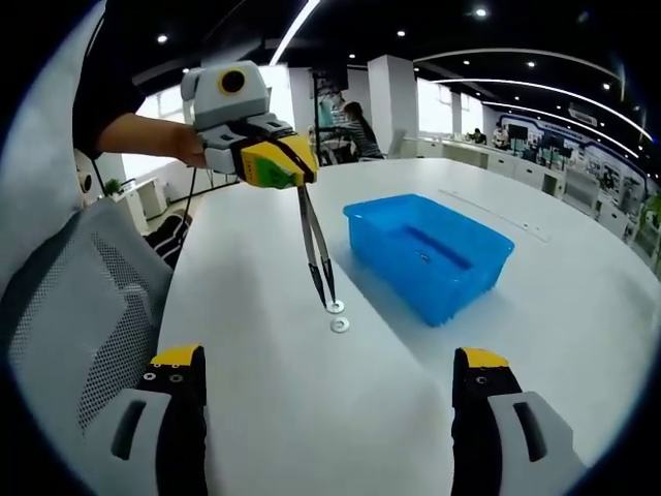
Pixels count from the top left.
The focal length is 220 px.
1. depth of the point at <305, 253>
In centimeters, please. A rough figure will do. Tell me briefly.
Around 27 centimeters.
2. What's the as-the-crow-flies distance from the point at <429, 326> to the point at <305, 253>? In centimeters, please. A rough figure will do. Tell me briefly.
That's roughly 17 centimeters.
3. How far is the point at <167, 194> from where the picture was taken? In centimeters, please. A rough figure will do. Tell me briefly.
Maybe 341 centimeters.
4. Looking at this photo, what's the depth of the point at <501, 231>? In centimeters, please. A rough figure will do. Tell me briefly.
29 centimeters.
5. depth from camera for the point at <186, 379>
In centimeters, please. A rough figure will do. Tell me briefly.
Roughly 7 centimeters.
